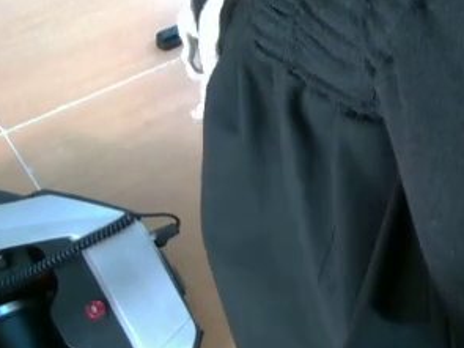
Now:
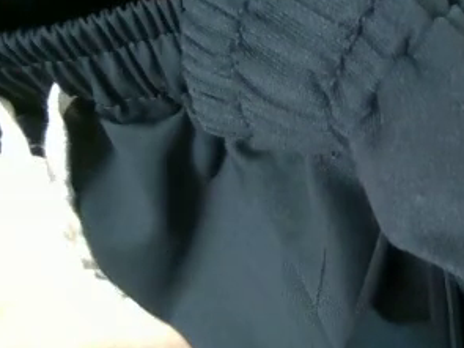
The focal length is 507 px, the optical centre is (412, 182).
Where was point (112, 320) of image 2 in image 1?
[78, 110]
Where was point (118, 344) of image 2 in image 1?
[84, 134]
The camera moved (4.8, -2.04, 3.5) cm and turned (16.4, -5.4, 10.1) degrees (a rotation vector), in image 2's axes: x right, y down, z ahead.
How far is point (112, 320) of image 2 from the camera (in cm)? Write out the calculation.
Same point in image 1: (78, 110)
Lens distortion: too large to triangulate
Estimated depth ~ 111.1 cm
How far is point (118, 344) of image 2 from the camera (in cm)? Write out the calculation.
Same point in image 1: (84, 134)
Lens distortion: small
Corrected for the turn = (84, 134) rotated by (-16.4, 5.4, -10.1) degrees = (149, 332)
Disparity in x = 149 - 118 = 31 px
Pixels from centre = 149 - 412 = -263 px
Depth = (focal length * move right - pixels from centre * move ahead) / disparity = (507 * 4.8 - (-263) * 3.5) / 31 = (2433.6 - (-920.5)) / 31 = 3354.1 / 31 = 108.2 cm
